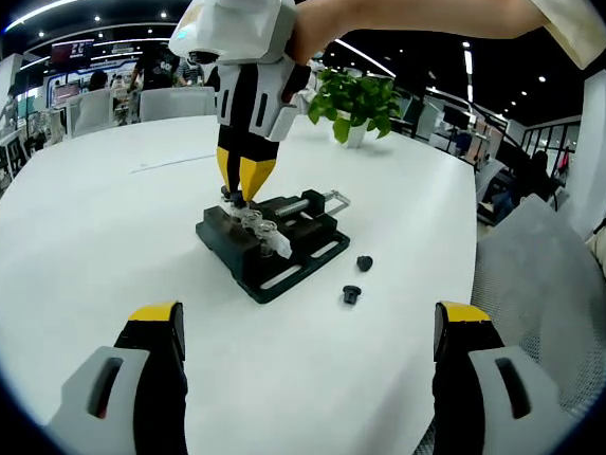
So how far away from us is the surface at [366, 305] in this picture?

21.5 centimeters

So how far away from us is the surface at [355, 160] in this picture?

65.8 centimeters

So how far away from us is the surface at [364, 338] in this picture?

18.1 centimeters

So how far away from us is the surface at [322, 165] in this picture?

55.2 centimeters

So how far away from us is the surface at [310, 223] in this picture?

27.4 centimeters

